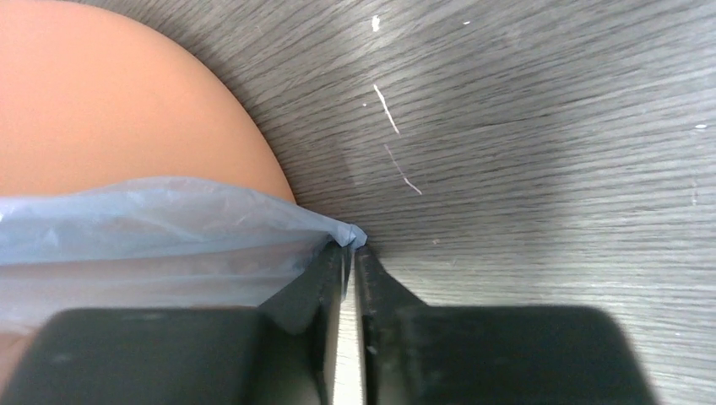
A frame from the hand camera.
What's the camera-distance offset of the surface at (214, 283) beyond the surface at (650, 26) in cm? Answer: My estimate is 4.6 centimeters.
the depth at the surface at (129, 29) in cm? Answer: I'd say 13.0 centimeters.
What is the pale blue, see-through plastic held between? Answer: The tips of the black gripper
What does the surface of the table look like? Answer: It has a grey wood-grain pattern with a few pale scratches and chips.
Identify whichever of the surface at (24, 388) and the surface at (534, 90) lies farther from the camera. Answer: That's the surface at (534, 90).
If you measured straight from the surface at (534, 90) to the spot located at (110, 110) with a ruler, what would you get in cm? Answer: roughly 12.8 centimeters
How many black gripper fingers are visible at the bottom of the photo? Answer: Two
